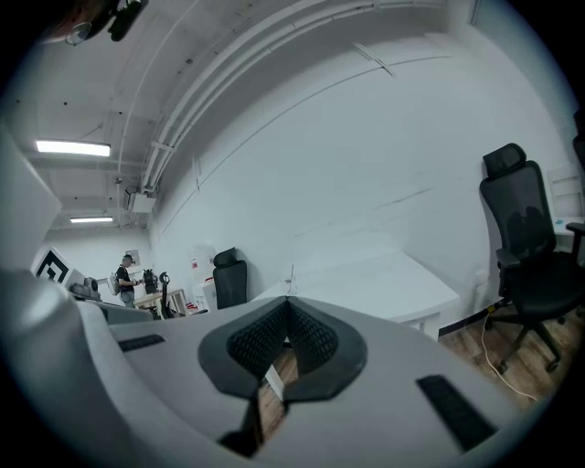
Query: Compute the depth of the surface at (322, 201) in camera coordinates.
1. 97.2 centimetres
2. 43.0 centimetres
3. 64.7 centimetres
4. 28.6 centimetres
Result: 1
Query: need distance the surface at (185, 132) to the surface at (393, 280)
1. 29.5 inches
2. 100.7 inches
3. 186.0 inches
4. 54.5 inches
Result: 2
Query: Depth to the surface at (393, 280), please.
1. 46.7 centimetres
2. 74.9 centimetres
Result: 1
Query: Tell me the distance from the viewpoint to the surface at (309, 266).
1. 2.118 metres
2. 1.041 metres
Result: 2
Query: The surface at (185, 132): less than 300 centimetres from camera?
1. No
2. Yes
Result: 2
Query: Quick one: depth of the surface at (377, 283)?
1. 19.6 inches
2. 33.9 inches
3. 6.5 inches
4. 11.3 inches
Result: 1
